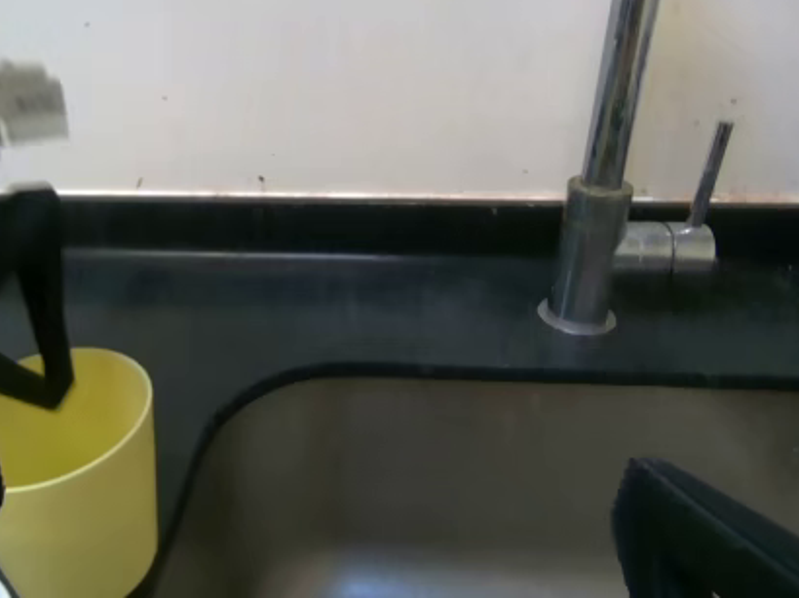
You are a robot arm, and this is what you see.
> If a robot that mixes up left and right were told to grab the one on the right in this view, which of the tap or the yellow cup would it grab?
the yellow cup
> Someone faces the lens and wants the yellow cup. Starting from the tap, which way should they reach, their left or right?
right
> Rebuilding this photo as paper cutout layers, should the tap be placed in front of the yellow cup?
no
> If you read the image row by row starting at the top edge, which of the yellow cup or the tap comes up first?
the tap
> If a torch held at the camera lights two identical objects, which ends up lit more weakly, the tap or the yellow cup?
the tap
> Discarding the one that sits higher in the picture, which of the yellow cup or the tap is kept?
the yellow cup
